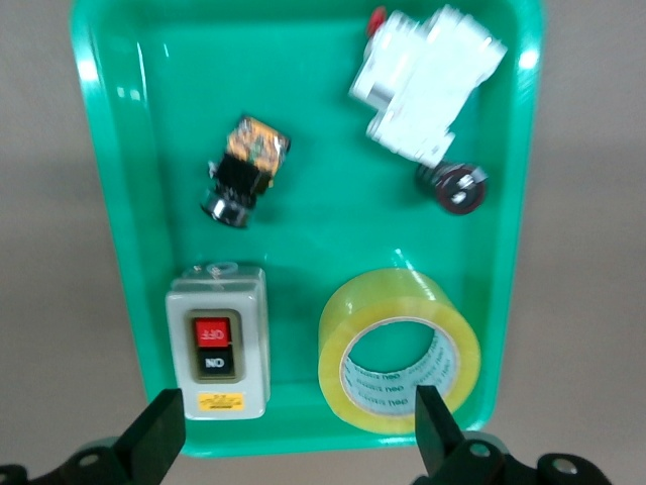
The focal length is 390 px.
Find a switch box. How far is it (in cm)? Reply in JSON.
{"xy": [216, 303], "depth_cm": 23.3}
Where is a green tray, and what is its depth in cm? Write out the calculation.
Location: (172, 70)
Endpoints: (111, 228), (518, 228)
Span in pixels = 518 - 111 = 407 px
Physical span ≈ 26.0 cm
Depth = focal length · physical span / span in pixels = 390 · 26.0 / 407 = 24.9 cm
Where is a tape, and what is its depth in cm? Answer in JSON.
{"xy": [368, 394], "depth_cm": 28.8}
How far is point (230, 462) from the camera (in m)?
0.339
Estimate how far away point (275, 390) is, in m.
0.315
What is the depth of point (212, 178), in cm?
23.3
